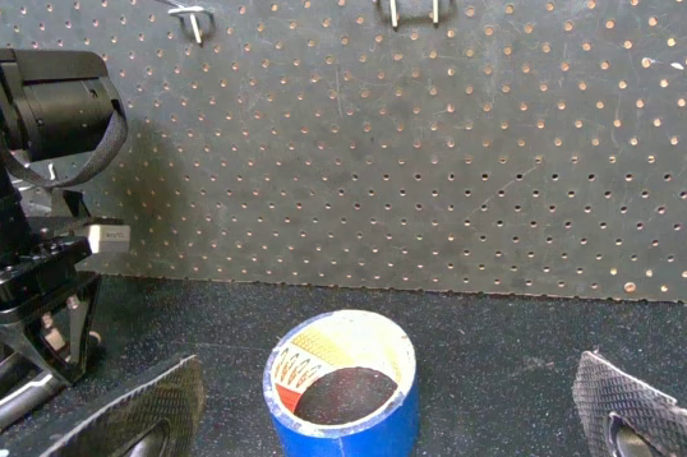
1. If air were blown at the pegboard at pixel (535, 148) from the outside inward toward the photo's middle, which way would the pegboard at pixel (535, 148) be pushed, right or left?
left
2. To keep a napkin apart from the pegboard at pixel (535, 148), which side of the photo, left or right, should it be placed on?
left
